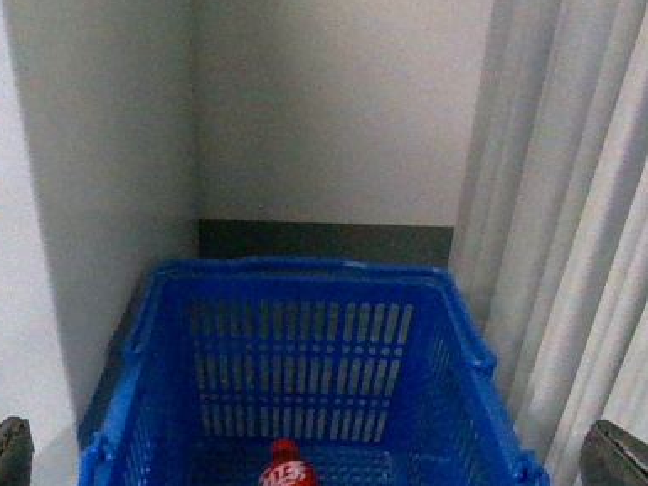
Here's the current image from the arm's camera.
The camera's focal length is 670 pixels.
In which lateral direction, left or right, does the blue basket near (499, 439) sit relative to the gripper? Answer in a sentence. The blue basket near (499, 439) lies to the gripper's right.
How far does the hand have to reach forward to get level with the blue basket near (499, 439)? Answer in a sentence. Projected onto the approach axis, the distance from the fingertips to the blue basket near (499, 439) comes to 11.4 inches.
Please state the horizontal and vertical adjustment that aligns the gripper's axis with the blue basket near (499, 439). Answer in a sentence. To center the blue basket near (499, 439) on the tool axis, the gripper moves 6.8 inches right and 10.4 inches down.
